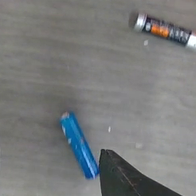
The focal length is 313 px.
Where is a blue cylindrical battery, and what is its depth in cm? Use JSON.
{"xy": [79, 145], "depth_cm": 18.7}
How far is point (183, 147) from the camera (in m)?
0.197
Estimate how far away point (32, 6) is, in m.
0.188
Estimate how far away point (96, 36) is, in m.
0.190
